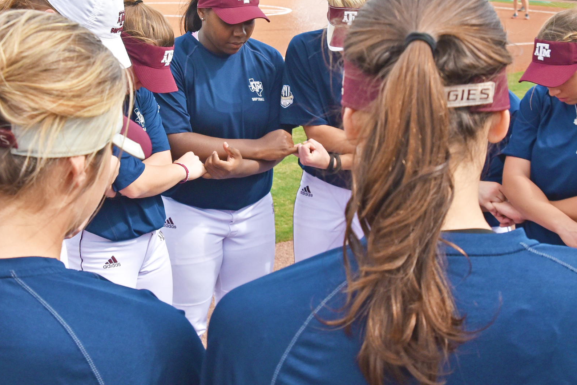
Work out how far the white baseball cap at (89,2) is from the camera's viewpoint. Answer in a sentence. Answer: The white baseball cap at (89,2) is at a depth of 2.0 m.
Determine whether the spot at (408,147) or the spot at (548,120) is closer to the camera. Answer in a sentence. Answer: Weighing the spot at (408,147) against the spot at (548,120) for camera distance, the nearer is the spot at (408,147).
Estimate the camera's range to the navy blue t-shirt at (224,112). Answer in a sentence. Answer: The depth of the navy blue t-shirt at (224,112) is 2.5 m.
Let me know the depth of the spot at (225,80). Tell me briefly. Answer: The spot at (225,80) is at a depth of 2.5 m.
depth of the softball player at (222,140)
Answer in a sentence. Answer: The range from the camera to the softball player at (222,140) is 2.5 m.
Find the depth of the spot at (316,182). Answer in a sentence. Answer: The range from the camera to the spot at (316,182) is 2.6 m.
